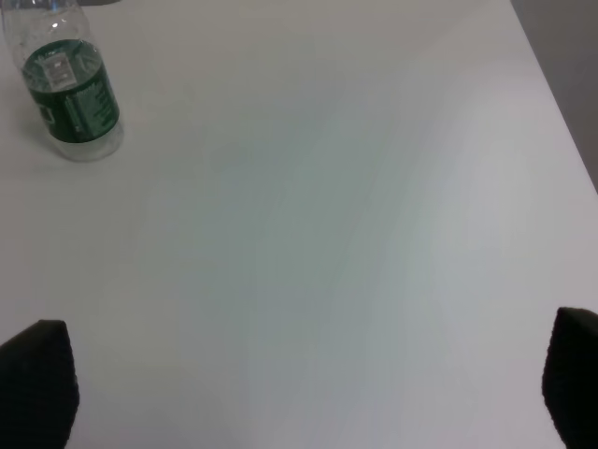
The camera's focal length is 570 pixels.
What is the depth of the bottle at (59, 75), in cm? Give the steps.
Physical size: about 5.2 cm
Edges: (27, 88), (102, 59)
Size in the image = sqrt((102 - 27)^2 + (88 - 59)^2) = 80 px
Depth = focal length * physical size / size in the image = 570 * 5.2 / 80 = 37.0 cm
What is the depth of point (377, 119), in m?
0.51
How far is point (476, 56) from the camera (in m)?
0.58
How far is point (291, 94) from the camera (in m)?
0.52
